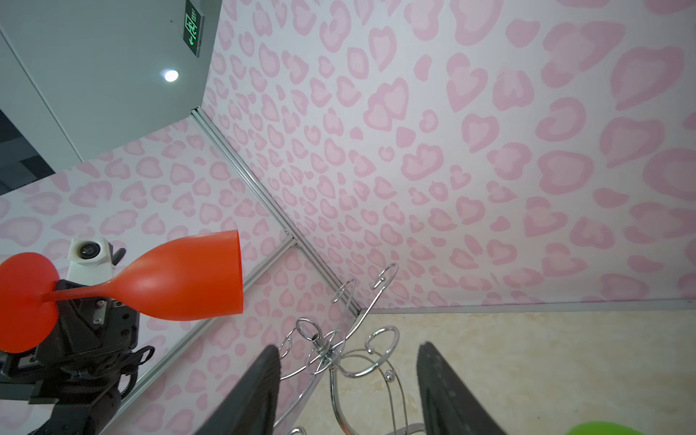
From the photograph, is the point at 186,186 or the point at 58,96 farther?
the point at 58,96

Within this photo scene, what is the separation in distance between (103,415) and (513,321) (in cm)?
71.3

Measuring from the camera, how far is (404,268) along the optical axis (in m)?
0.729

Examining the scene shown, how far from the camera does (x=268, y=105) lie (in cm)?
69.6

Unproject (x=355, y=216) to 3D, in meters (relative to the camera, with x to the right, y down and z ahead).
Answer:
(0.030, -0.006, 0.733)

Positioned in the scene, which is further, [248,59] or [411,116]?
[248,59]

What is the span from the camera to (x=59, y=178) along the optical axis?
65.9 centimetres

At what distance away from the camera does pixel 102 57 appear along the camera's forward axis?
1.643 m

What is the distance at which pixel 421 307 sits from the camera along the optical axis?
2.468 ft

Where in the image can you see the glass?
(187, 278)

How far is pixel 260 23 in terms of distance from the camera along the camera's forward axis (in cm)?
56.9

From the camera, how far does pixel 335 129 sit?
608 mm

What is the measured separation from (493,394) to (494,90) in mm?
489

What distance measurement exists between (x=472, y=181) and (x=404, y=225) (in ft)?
0.677

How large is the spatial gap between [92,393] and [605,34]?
77.9 centimetres

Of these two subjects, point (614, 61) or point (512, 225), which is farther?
point (512, 225)

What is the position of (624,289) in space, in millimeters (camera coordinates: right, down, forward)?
(483, 114, 421)

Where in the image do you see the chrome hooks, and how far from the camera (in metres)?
[324,354], 0.280 metres

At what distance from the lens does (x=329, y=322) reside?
0.974 meters
